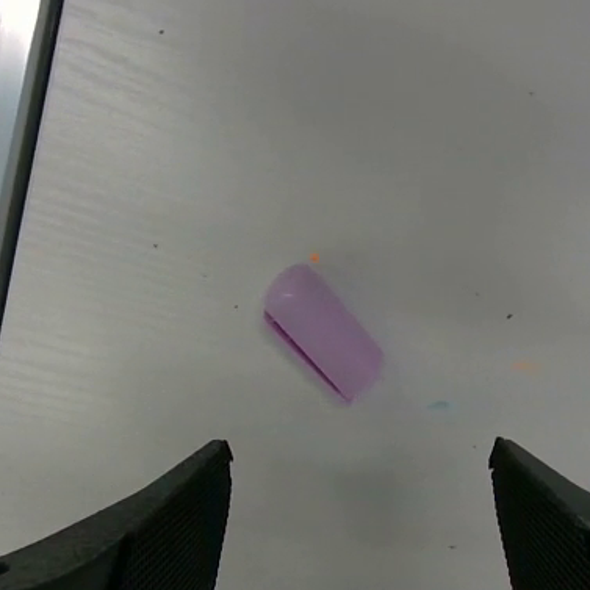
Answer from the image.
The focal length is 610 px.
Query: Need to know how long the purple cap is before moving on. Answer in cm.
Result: 4.3 centimeters
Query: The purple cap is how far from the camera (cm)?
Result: 17.5 centimeters
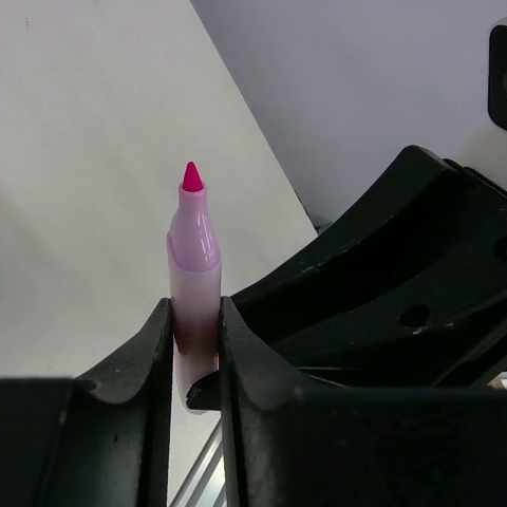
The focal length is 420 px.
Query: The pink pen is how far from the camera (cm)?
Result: 11.3 centimeters
